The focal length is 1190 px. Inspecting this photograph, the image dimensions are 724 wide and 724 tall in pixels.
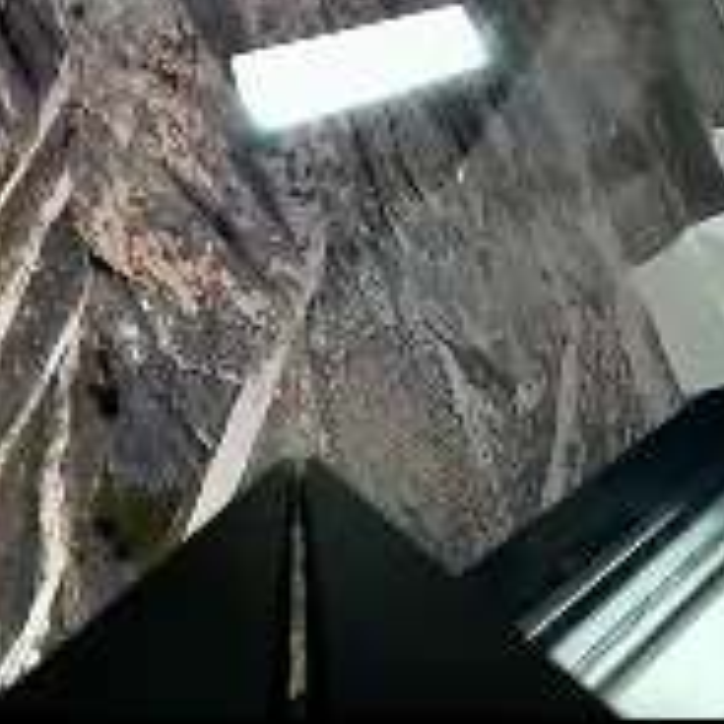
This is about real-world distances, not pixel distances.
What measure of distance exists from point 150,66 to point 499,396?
0.755ft

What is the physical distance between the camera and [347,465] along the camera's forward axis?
0.516 m

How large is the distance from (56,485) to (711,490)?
338mm

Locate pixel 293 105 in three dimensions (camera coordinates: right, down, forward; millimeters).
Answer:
(-34, -127, 584)

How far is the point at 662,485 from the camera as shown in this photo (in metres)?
0.600

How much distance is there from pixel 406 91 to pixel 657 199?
0.560ft

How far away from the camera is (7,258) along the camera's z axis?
478 mm

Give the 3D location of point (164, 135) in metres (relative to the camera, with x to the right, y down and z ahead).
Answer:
(-0.091, -0.105, 0.541)

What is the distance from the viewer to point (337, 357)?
1.757 ft

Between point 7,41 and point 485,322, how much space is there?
0.860 ft

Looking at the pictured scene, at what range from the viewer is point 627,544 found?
1.866ft

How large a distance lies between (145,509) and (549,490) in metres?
0.201

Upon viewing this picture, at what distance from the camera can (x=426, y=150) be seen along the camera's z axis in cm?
61.5

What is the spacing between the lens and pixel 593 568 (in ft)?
1.807

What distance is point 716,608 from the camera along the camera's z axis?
23.02 inches

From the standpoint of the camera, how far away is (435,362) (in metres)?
0.563

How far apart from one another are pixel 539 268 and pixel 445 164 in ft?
0.238

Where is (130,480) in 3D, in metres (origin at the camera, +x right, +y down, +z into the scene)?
(-0.092, 0.047, 0.466)
